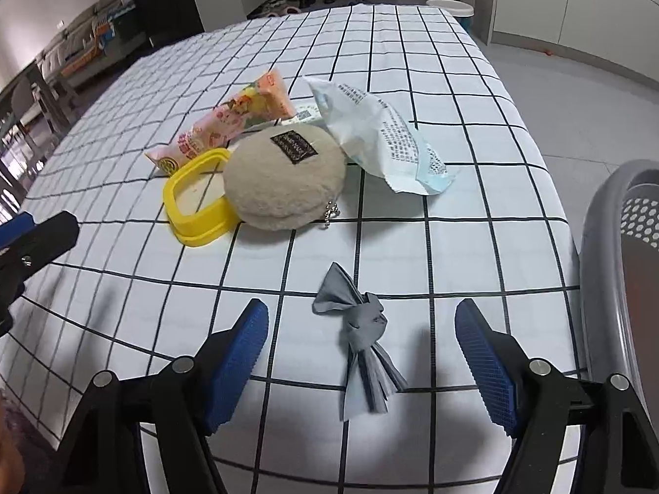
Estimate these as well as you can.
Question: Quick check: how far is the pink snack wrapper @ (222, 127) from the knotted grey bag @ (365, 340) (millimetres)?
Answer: Approximately 186 millimetres.

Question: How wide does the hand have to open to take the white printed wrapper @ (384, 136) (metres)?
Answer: Close to 0.038 metres.

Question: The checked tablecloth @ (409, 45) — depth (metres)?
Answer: It's 0.315 metres away.

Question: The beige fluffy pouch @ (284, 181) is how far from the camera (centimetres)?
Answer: It's 14.5 centimetres away.

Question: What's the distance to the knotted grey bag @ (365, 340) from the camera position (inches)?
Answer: That's 5.0 inches.

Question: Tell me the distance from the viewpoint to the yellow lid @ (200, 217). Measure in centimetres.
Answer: Roughly 16.7 centimetres.

